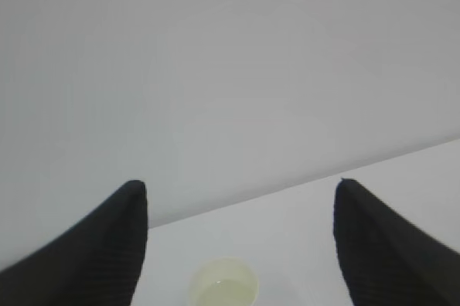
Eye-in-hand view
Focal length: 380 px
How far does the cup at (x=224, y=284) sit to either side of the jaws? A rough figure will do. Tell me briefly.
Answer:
Should be 13 mm left.
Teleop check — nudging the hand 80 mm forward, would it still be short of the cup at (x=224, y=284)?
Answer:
Yes.
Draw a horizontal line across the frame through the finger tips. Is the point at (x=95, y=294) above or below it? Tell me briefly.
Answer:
The point at (x=95, y=294) appears below the finger tips in the frame.
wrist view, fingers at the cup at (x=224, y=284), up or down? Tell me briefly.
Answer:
Go down to aim at the cup at (x=224, y=284).
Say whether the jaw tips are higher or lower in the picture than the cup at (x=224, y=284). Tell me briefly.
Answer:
In the picture, the jaw tips appear higher than the cup at (x=224, y=284).
